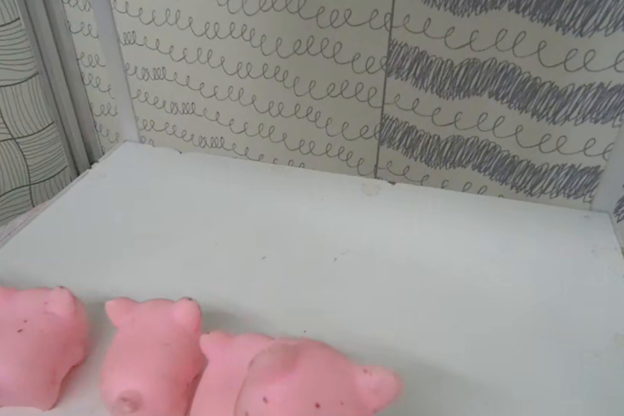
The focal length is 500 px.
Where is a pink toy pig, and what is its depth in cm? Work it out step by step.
Location: (30, 345)
Endpoints: (23, 406), (30, 288)
Apparent size = √((30 - 23)² + (406 - 288)²) = 118 px
True size ≈ 3.7 cm
Depth = focal length × true size / apparent size = 500 × 3.7 / 118 = 15.7 cm
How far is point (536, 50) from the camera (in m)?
0.339
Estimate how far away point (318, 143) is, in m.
0.466
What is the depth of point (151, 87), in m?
0.537
